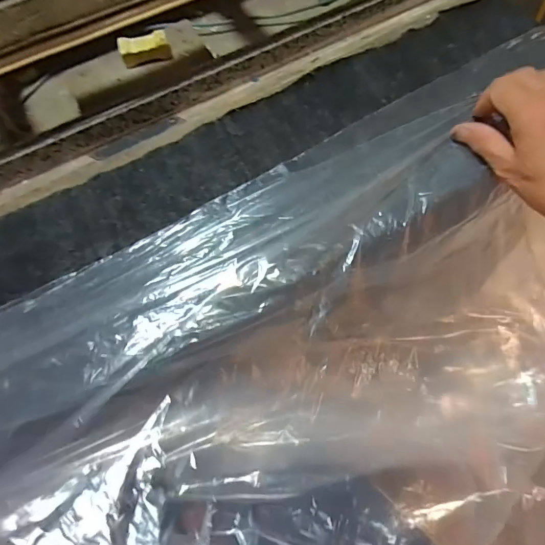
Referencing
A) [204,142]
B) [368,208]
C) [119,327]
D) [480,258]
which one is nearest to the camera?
[119,327]

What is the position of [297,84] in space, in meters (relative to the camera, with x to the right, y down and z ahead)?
(0.026, -0.197, 0.398)

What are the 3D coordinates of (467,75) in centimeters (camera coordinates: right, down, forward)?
(20.1, -20.4, 39.4)

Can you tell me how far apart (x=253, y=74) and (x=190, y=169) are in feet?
0.438

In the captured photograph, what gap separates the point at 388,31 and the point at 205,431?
472mm

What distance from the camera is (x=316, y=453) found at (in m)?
0.389

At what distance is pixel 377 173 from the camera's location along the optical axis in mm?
351

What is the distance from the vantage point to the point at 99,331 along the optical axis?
1.009ft

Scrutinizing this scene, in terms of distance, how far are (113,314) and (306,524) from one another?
26.4cm

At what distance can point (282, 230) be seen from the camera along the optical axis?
1.099ft

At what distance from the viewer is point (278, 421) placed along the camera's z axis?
0.387m

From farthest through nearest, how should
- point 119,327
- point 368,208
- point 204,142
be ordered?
point 204,142
point 368,208
point 119,327

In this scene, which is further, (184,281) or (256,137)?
(256,137)

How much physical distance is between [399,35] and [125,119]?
311 millimetres

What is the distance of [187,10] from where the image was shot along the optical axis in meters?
0.445

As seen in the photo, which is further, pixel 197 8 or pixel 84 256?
pixel 197 8

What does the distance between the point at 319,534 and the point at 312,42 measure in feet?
1.622

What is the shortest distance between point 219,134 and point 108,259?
6.37 inches

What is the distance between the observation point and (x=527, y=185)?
31.2 centimetres

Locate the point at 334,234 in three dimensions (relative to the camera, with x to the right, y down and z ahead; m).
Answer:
(0.053, -0.033, 0.331)

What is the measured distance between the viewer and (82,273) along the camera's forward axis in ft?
1.081

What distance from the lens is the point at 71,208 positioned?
1.164ft

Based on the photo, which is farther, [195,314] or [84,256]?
[84,256]
